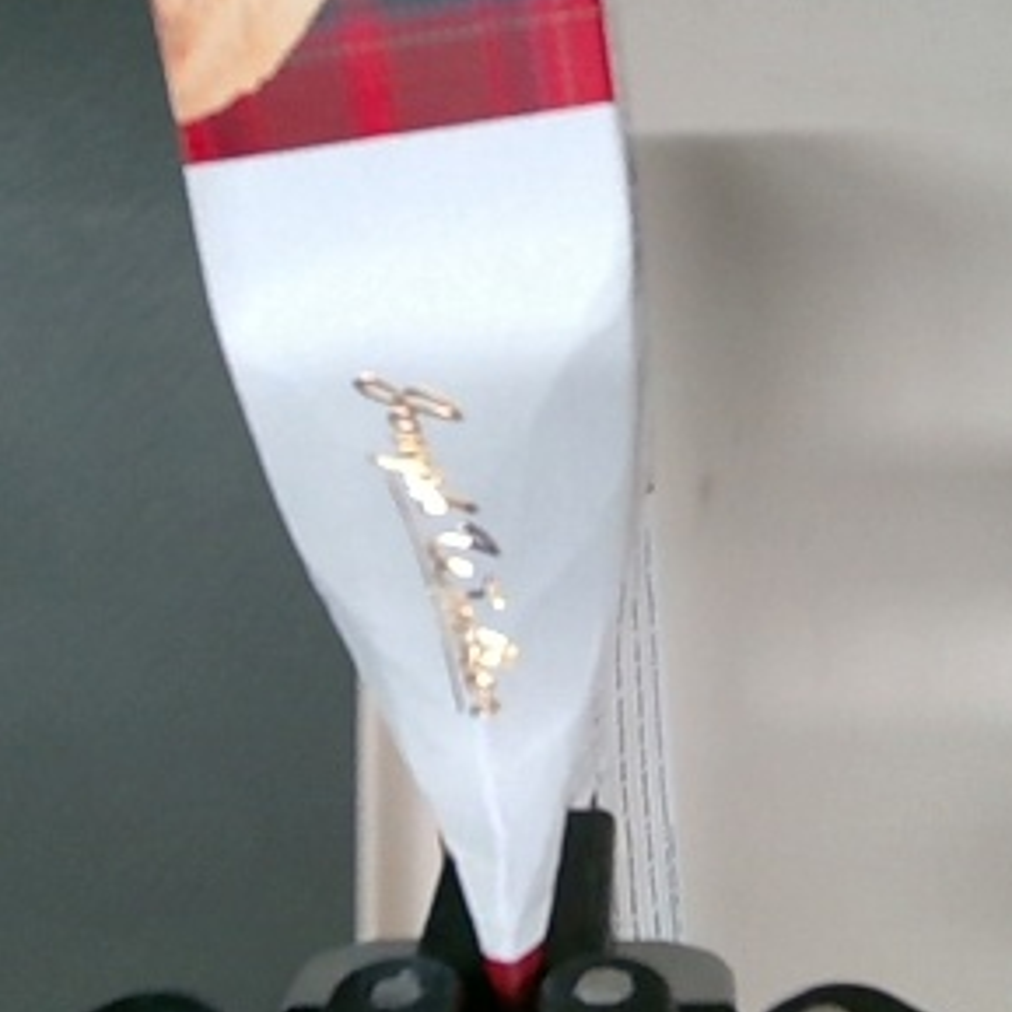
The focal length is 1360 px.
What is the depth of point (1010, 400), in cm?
28.0
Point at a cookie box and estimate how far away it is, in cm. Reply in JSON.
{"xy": [421, 341], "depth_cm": 12.1}
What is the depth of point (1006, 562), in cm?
28.2
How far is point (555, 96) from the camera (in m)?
0.119
